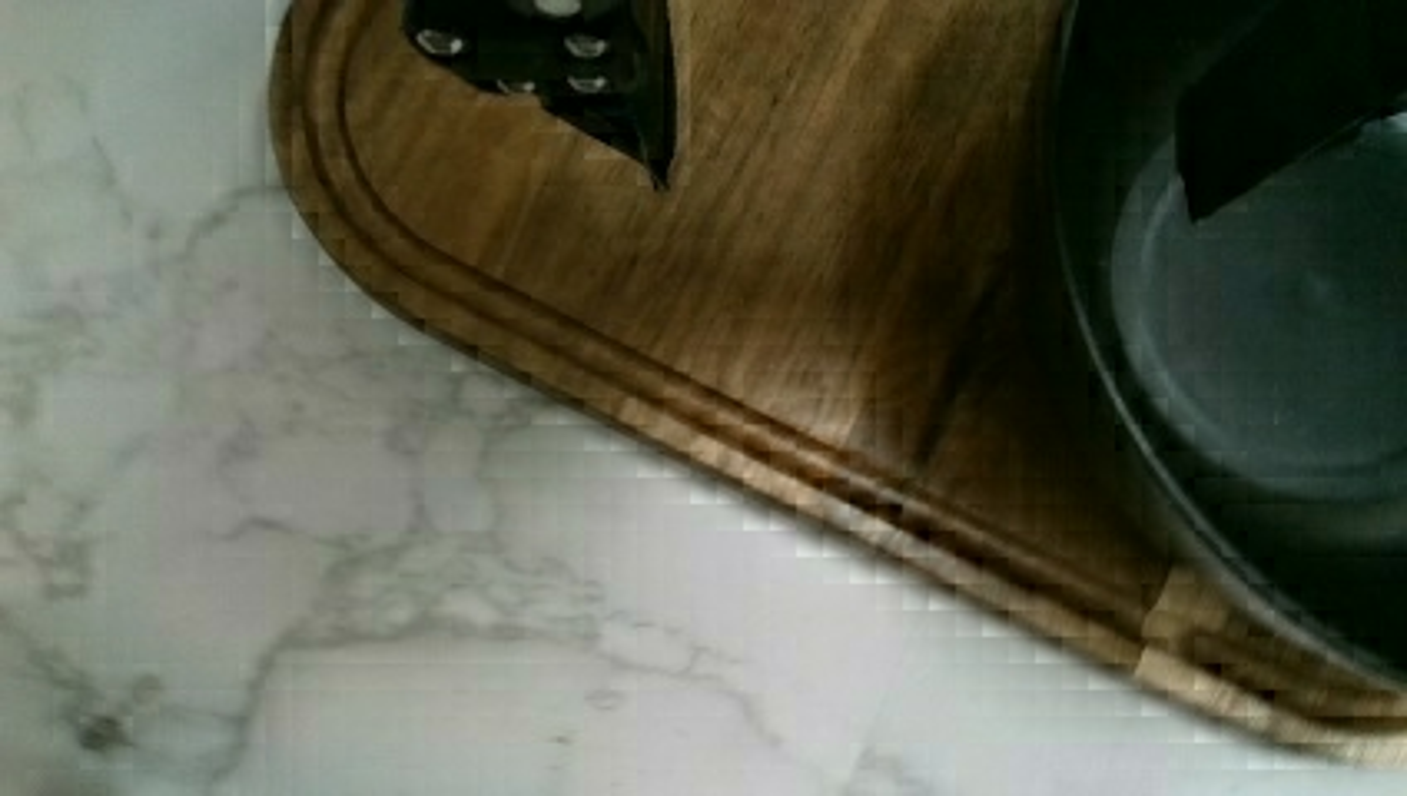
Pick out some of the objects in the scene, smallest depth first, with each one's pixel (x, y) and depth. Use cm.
1. wooden cutting board: [821, 313]; 22.3 cm
2. black pan: [1239, 373]; 22.3 cm

